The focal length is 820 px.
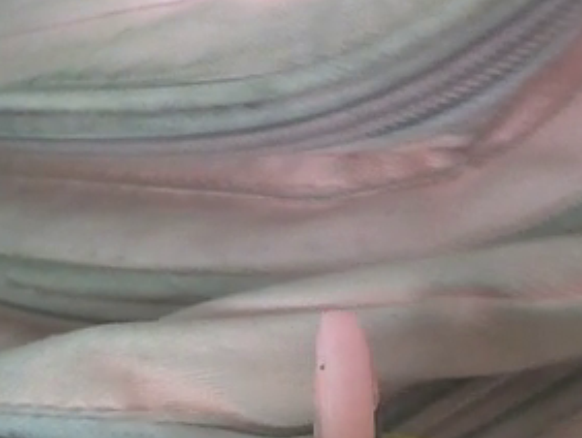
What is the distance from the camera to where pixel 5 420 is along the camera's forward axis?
0.13 meters

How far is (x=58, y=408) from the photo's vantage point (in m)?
0.13

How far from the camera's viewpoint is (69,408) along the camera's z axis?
12.6 cm

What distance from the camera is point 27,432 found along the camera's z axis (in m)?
0.13
